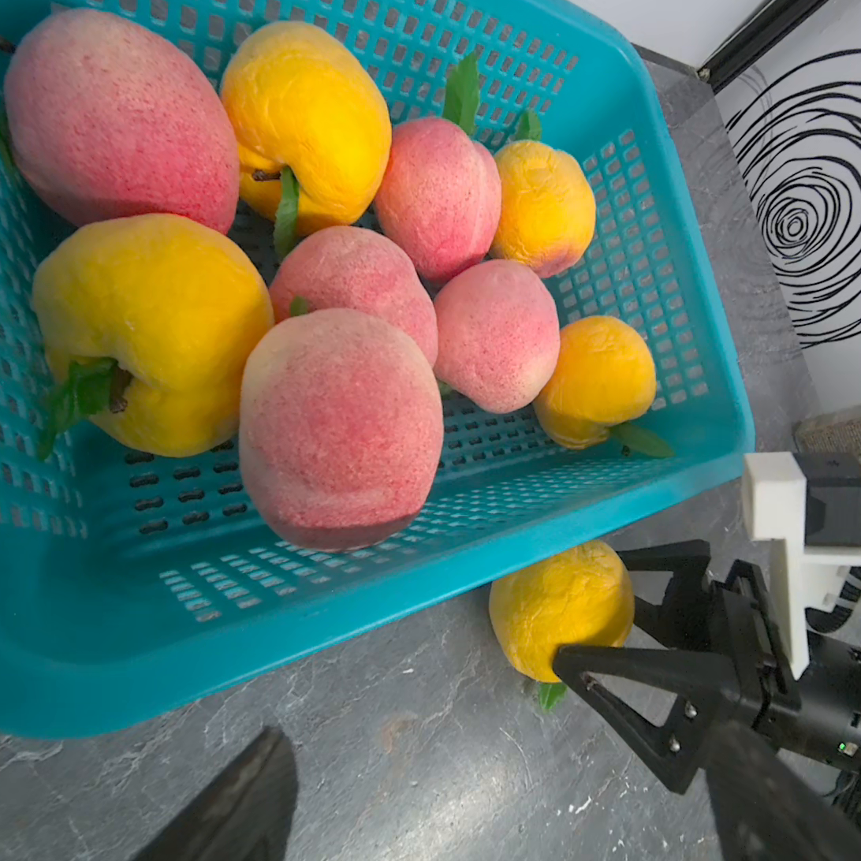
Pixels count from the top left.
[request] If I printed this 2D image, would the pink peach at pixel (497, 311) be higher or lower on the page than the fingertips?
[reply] In the 2D image, the pink peach at pixel (497, 311) appears higher than the fingertips.
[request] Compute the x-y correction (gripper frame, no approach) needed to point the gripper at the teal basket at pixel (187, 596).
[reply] Move 98 millimeters left and 25 millimeters down.
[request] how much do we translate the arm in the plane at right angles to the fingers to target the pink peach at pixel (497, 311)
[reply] 1 millimeter left, then 27 millimeters up.
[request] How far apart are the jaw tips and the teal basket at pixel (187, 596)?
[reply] Roughly 121 millimeters.
